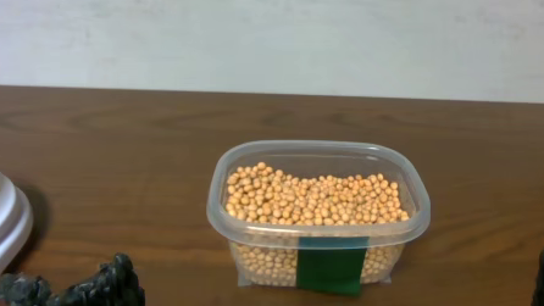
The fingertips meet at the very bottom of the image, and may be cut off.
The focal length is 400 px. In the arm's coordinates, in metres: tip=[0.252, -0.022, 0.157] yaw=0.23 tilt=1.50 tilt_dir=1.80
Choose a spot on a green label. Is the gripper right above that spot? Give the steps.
Green label: at (328, 267)
Where the gripper would land: below the picture
Gap right in the picture ≈ 0.006 m
Gap up in the picture ≈ 0.139 m
Picture right, in the arm's axes = (cos(yaw), sin(yaw)) = (cos(0.23), sin(0.23)) = (0.974, 0.228)
Picture up, in the arm's axes = (-sin(yaw), cos(yaw)) = (-0.228, 0.974)
Move = gap right × picture right + gap up × picture up = 0.006 × (0.974, 0.228) + 0.139 × (-0.228, 0.974) = (-0.026, 0.137) m
Goal = tip + move = (0.252, -0.022) + (-0.026, 0.137) = (0.226, 0.115) m
Length of the move = √((-0.026)² + 0.137²) = 0.139 m
Lined up (within 0.02 m)? 0.139 ≥ 0.02, so no
